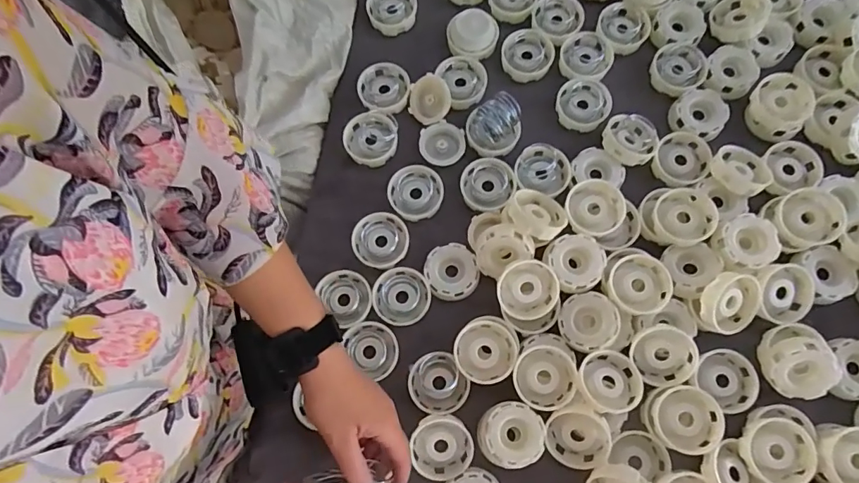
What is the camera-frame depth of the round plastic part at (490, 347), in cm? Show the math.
Opposite edges: (487, 316), (487, 385)
Real size across the line of sight ≈ 7.6 cm
Apparent size = 385 − 316 = 69 px
Focal length ≈ 470 px
Depth = focal length × real size / apparent size = 470 × 7.6 / 69 = 51.8 cm
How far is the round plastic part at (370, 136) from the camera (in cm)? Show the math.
Opposite edges: (370, 111), (370, 167)
Real size across the line of sight ≈ 7.3 cm
Apparent size = 167 − 111 = 56 px
Depth = focal length × real size / apparent size = 470 × 7.3 / 56 = 61.3 cm
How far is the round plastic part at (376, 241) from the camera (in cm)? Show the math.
Opposite edges: (381, 212), (381, 270)
Real size across the line of sight ≈ 7.1 cm
Apparent size = 270 − 212 = 58 px
Depth = focal length × real size / apparent size = 470 × 7.1 / 58 = 57.5 cm
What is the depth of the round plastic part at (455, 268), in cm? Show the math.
Opposite edges: (451, 243), (451, 302)
Real size across the line of sight ≈ 7.0 cm
Apparent size = 302 − 243 = 59 px
Depth = focal length × real size / apparent size = 470 × 7.0 / 59 = 55.8 cm
